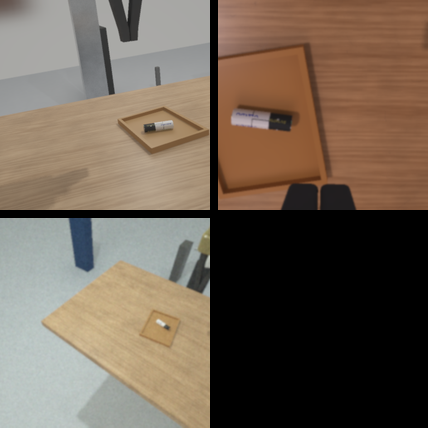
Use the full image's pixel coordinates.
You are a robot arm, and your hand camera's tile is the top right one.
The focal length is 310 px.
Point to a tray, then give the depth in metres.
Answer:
[254, 149], 0.286 metres

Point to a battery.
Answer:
[261,119]

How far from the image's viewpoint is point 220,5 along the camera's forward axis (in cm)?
23.9

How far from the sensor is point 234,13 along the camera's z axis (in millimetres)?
242

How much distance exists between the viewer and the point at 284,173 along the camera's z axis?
298 millimetres

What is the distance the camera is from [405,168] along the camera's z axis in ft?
0.990

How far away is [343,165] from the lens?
11.78 inches

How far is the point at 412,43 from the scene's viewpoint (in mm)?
254
